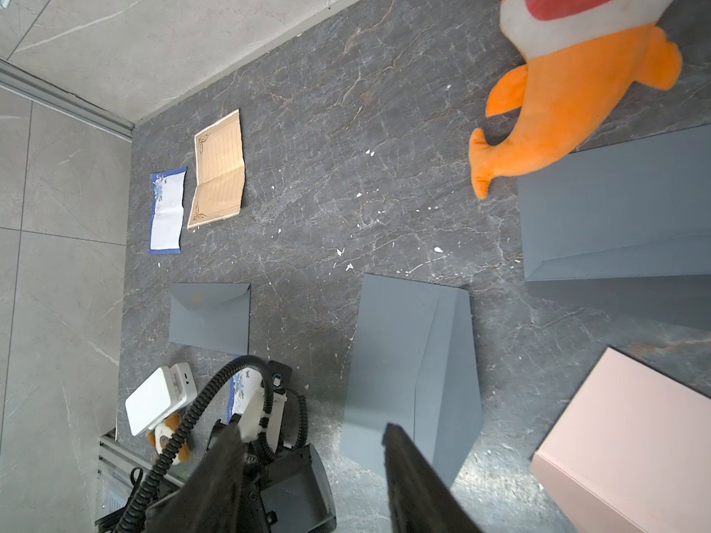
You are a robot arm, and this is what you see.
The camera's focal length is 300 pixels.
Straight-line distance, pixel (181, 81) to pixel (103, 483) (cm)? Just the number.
85.8

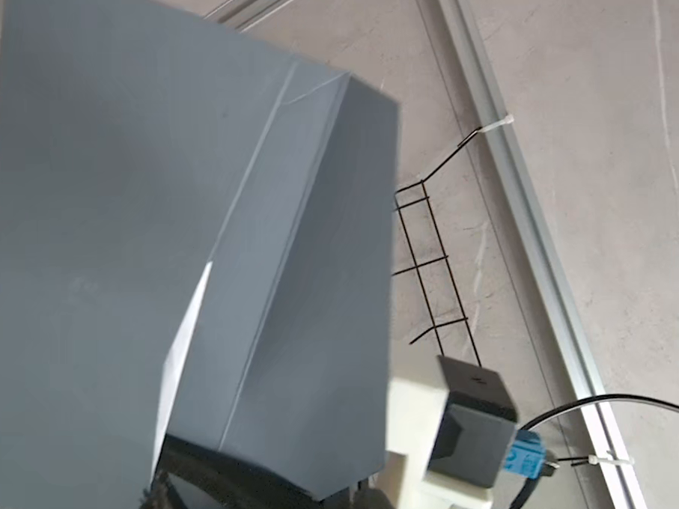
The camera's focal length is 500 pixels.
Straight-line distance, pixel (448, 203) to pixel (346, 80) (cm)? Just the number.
53.7

